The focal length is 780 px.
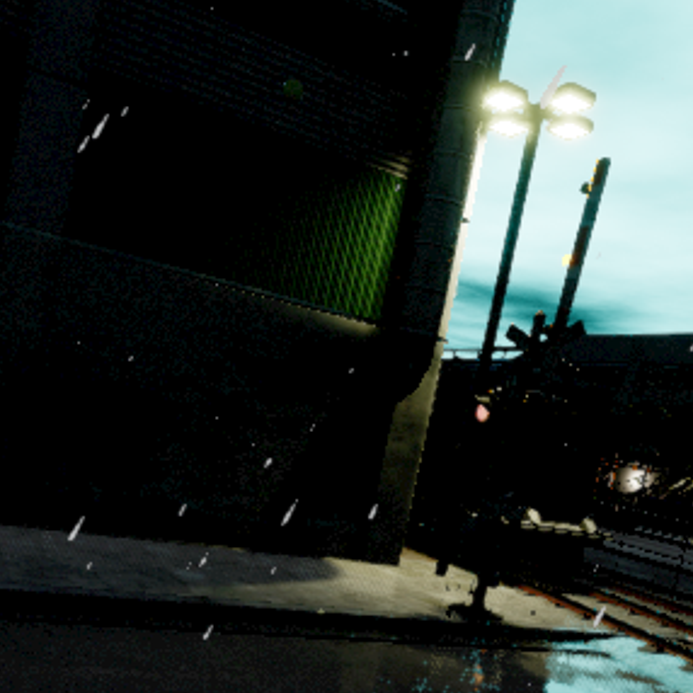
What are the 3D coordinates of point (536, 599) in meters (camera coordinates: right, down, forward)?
(3.90, 5.36, 15.72)

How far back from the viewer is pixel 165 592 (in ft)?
33.5

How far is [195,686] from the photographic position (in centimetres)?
754

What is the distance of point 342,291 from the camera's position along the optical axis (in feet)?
52.8

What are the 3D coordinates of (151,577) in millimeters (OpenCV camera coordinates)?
(-2917, 3490, 10881)

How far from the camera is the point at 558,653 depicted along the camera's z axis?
1245 centimetres

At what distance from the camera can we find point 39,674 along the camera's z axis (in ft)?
22.9

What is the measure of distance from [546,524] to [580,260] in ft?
22.2

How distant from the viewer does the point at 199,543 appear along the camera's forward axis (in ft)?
47.4

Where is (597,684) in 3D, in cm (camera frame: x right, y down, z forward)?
(365, 501, 1094)

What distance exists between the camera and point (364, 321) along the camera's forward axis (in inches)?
632

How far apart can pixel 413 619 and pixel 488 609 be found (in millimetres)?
2610

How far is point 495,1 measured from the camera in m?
15.9

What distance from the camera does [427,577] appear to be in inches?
619
